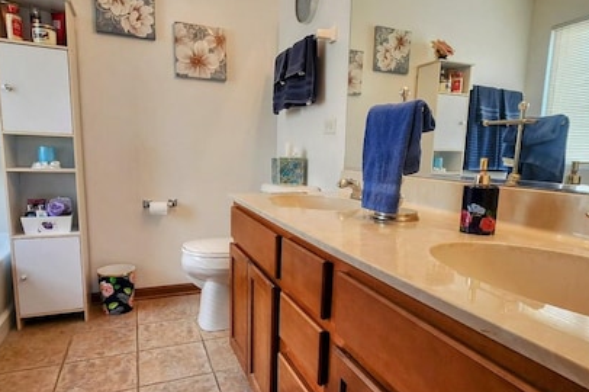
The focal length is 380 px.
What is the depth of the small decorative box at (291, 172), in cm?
225.8
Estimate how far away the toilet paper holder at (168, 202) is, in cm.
251.0
